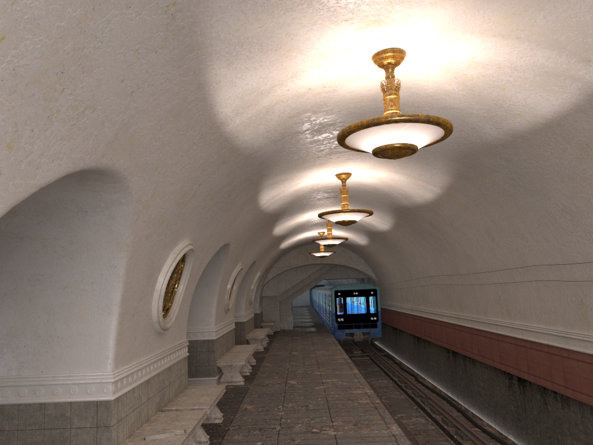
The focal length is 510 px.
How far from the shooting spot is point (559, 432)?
7.79 metres

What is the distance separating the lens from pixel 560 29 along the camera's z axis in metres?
3.83

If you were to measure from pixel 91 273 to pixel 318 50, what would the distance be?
9.61 feet

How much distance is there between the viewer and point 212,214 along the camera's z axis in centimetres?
712

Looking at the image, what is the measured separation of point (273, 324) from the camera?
75.5 ft

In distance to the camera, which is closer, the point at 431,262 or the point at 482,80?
the point at 482,80

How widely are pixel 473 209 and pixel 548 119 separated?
11.9 ft

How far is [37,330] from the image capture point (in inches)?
196

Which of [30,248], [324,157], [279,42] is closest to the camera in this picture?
[279,42]

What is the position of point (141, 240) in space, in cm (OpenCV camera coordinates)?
(-151, 17, 500)

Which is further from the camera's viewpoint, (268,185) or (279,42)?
(268,185)

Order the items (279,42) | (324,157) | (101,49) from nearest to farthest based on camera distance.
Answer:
(101,49) → (279,42) → (324,157)

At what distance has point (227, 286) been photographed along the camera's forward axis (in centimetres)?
1202

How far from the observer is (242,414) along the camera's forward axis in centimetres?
821

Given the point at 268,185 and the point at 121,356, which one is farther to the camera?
the point at 268,185

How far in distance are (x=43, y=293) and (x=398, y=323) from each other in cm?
1657

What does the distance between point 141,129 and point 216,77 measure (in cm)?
70

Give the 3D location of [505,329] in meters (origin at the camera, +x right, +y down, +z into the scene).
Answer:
(3.83, 1.96, 9.40)

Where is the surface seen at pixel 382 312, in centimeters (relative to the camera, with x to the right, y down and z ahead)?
(394, 410, 2356)

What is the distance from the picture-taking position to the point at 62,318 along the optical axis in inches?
196

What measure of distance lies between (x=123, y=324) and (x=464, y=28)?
4154 mm

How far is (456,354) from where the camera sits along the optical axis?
1288 centimetres

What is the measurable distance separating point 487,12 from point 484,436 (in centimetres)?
868
